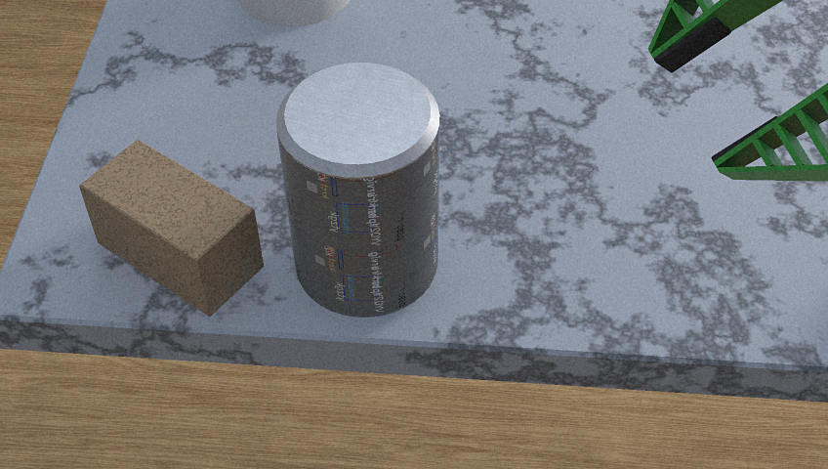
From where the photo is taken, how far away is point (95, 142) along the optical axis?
0.673 m

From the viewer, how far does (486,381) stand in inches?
64.79

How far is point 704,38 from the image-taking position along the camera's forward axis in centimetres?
30.4

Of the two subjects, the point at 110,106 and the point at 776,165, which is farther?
the point at 110,106

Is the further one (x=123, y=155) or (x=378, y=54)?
(x=378, y=54)

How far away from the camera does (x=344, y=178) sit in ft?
1.671

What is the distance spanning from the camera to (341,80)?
21.36 inches

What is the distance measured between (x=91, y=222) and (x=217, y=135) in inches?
3.91

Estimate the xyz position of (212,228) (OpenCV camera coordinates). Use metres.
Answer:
(-0.098, -0.003, 0.569)

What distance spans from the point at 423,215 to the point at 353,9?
0.244m

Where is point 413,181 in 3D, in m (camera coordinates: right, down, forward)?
(0.000, -0.024, 0.524)

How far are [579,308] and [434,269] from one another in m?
0.076

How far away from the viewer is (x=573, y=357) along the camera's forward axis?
578 millimetres

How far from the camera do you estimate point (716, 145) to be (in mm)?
668

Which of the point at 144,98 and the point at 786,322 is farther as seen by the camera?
the point at 144,98

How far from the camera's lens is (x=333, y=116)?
0.527 m

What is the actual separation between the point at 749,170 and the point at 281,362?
1.172 ft
